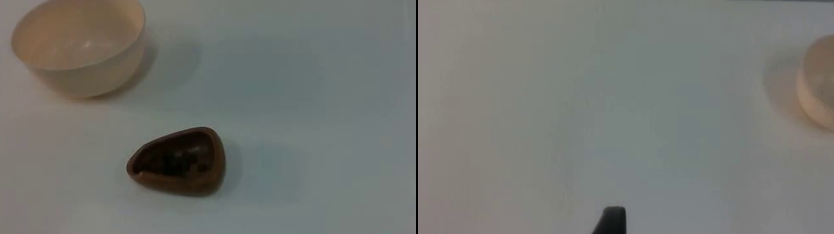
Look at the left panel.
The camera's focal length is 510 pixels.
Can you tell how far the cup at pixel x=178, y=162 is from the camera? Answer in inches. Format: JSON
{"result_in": 19.6}
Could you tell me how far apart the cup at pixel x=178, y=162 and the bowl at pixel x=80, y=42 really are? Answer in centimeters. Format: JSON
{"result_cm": 23.5}
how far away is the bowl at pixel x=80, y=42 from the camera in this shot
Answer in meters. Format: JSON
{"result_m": 0.626}
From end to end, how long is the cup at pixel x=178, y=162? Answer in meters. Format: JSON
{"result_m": 0.094}
